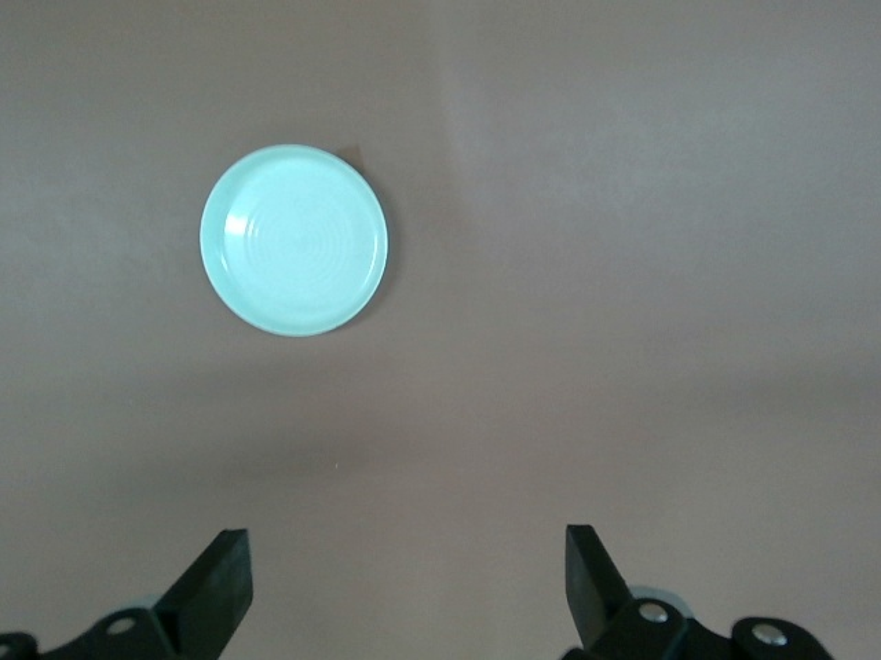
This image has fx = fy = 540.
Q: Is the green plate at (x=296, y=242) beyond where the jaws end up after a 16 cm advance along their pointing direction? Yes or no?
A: Yes
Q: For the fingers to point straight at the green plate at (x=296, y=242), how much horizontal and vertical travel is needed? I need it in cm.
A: left: 14.1; up: 12.3
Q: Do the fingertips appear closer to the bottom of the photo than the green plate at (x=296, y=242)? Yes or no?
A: Yes
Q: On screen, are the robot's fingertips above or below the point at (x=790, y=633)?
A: Above
